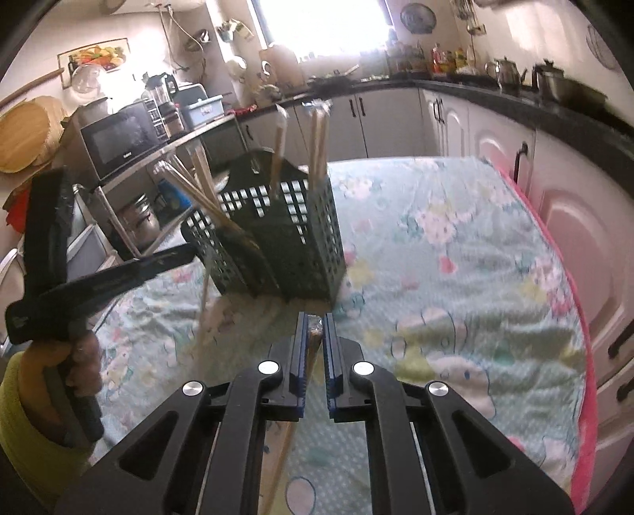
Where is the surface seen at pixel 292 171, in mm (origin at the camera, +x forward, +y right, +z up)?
(255, -25, 98)

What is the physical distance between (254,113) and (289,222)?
1657 mm

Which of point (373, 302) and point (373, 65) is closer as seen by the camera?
point (373, 302)

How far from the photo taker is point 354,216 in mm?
393

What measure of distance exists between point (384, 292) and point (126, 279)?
0.244 m

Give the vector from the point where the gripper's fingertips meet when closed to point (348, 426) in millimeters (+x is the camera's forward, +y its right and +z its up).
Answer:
(35, 26, -99)

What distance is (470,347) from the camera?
0.588 feet

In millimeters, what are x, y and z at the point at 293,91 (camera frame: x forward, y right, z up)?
(1715, -181, 1455)

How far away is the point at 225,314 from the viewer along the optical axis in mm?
297

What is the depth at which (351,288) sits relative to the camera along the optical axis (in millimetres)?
280

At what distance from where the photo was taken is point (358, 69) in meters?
1.405

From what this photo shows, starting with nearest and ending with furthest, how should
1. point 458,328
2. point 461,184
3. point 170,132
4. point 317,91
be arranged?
point 458,328 → point 461,184 → point 170,132 → point 317,91

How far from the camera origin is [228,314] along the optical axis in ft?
0.969

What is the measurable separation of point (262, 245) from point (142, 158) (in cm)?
106.1

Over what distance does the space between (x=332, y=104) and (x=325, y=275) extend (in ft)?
4.918

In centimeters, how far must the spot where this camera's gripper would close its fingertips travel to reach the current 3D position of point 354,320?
12.4

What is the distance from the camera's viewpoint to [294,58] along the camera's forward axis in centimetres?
152.0

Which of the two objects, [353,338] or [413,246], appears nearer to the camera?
[353,338]

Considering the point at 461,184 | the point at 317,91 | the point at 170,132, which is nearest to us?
the point at 461,184

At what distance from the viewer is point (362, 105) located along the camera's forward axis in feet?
4.281

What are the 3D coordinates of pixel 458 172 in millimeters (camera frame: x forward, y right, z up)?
(432, 309, 190)

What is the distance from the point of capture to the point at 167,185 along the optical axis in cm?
101.6

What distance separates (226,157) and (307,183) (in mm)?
1781

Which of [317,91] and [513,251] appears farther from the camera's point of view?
[317,91]

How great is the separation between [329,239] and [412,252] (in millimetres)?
119

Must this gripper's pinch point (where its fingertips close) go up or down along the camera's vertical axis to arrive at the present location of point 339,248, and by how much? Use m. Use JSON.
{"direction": "up", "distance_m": 0.051}

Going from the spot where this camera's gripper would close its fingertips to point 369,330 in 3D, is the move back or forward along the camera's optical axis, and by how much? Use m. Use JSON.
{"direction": "forward", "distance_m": 0.101}
